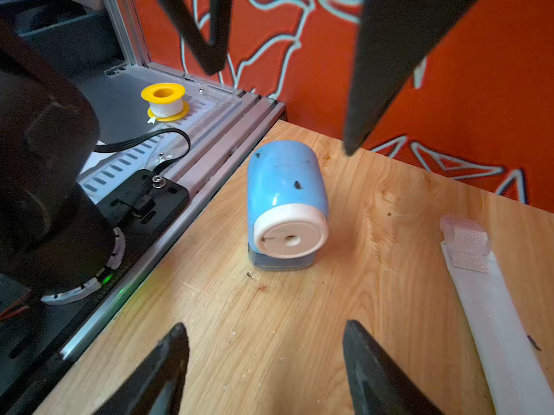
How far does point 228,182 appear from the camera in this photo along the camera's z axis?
0.268 metres

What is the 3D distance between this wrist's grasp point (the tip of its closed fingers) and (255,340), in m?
0.089

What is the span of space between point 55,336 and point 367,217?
0.905ft

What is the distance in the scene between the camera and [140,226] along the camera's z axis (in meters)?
0.210

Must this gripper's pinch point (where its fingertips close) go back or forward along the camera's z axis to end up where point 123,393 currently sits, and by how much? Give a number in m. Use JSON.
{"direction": "back", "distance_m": 0.034}

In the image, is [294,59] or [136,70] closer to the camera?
[294,59]

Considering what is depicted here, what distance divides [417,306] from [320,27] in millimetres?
319

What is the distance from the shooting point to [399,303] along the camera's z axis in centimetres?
19.9

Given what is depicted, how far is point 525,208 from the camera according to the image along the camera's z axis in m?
0.280

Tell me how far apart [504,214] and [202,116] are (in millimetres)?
398

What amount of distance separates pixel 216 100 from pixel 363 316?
0.351 metres

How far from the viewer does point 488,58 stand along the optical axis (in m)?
0.257

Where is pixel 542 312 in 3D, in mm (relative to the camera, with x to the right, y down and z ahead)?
(221, 82, 206)

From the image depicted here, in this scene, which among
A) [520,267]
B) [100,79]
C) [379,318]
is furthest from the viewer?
[100,79]

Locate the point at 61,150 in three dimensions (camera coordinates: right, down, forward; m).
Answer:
(-0.109, -0.027, 0.112)

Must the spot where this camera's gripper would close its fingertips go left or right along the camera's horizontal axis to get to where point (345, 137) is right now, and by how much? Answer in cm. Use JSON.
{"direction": "right", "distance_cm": 2.9}

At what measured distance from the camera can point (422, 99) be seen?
30.6cm

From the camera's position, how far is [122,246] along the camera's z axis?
19.2 centimetres

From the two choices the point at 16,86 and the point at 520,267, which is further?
the point at 520,267

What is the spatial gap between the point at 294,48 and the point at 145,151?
0.801 ft

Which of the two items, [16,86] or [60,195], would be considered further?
[60,195]

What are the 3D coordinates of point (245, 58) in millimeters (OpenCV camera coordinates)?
(-52, -225, 371)

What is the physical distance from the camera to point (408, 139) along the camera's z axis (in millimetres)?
344

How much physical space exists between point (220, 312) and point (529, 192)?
0.418 meters

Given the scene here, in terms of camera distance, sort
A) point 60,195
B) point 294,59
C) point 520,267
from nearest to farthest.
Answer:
point 60,195, point 520,267, point 294,59

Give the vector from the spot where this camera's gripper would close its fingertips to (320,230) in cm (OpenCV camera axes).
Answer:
(3.1, -3.6, 5.3)

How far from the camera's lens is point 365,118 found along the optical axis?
74 mm
